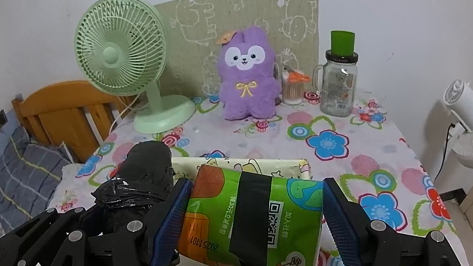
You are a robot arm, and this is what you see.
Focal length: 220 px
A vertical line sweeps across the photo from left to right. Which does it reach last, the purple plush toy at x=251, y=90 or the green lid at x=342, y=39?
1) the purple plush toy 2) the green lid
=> 2
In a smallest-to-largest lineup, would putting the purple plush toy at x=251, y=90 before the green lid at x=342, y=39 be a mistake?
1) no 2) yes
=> 2
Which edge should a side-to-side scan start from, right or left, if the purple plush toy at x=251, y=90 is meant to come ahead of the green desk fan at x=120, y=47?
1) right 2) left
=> 1
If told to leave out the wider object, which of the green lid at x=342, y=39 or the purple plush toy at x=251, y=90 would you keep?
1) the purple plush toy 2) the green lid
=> 2
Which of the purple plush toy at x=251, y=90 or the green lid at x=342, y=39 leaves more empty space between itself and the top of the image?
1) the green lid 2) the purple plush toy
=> 2
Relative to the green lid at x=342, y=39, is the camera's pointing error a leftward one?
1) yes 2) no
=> 1
